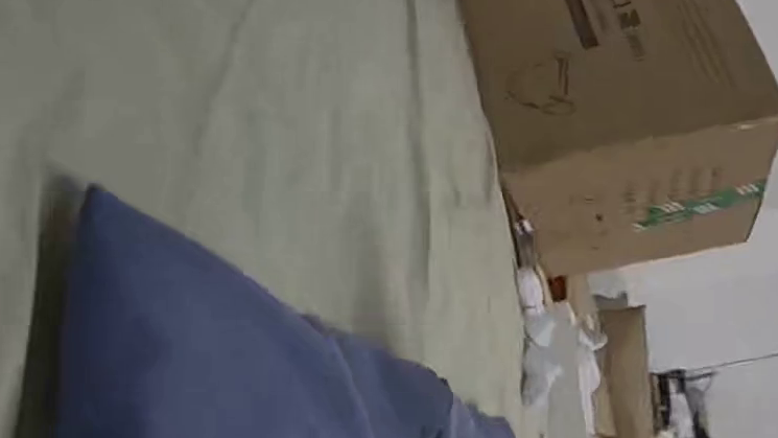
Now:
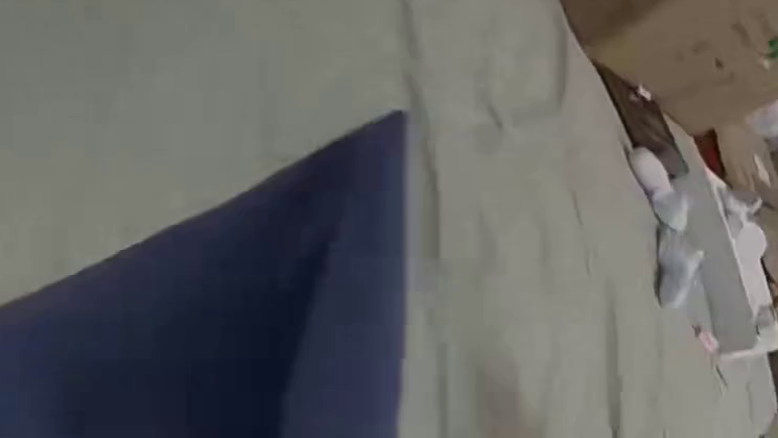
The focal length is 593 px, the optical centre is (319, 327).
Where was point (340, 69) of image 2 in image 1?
[385, 103]
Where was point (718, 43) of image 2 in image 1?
[614, 196]
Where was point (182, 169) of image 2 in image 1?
[300, 121]
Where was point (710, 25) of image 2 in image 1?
[615, 179]
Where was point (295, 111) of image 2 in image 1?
[361, 120]
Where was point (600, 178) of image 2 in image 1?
[501, 280]
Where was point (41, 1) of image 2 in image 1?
out of view
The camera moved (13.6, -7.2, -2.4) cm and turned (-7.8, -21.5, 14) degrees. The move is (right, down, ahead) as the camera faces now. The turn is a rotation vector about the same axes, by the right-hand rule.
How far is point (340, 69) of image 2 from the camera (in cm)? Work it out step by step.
In image 1: (385, 103)
Lens distortion: too large to triangulate
Depth by eye ~ 39.2 cm
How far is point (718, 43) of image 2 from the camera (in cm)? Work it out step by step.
In image 1: (614, 196)
Lens distortion: too large to triangulate
Depth by eye ~ 63.6 cm
